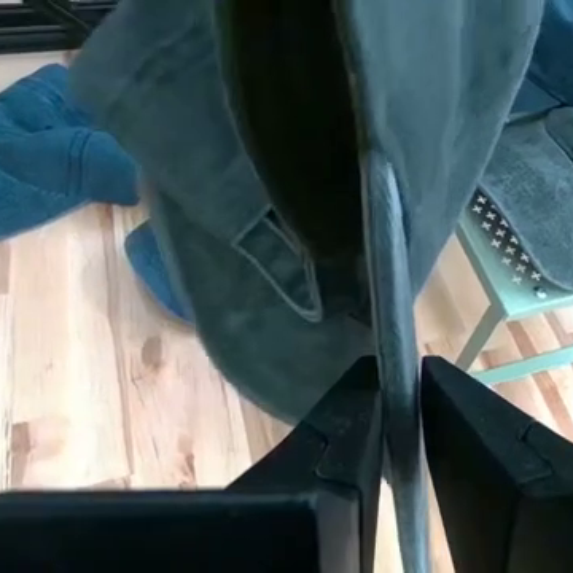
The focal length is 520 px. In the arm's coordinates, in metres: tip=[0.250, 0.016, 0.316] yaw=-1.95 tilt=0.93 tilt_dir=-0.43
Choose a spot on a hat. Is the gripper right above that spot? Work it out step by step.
Hat: pixel (387, 344)
Where the gripper would land: (408, 374)
Gap right in the picture ≈ -0.007 m
Gap up in the picture ≈ -0.002 m
Picture right, in the arm's axes = (cos(yaw), sin(yaw)) = (cos(-1.95), sin(-1.95)) = (-0.370, -0.929)
Picture up, in the arm's axes = (-sin(yaw), cos(yaw)) = (0.929, -0.370)
Move = gap right · picture right + gap up · picture up = -0.007 · (-0.370, -0.929) + (-0.002) · (0.929, -0.370) = (0.001, 0.007) m
Goal = tip + move = (0.250, 0.016) + (0.001, 0.007) = (0.251, 0.023) m
Length of the move = √(0.001² + 0.007²) = 0.007 m
Lined up (within 0.02 m)? 0.007 < 0.02, so yes
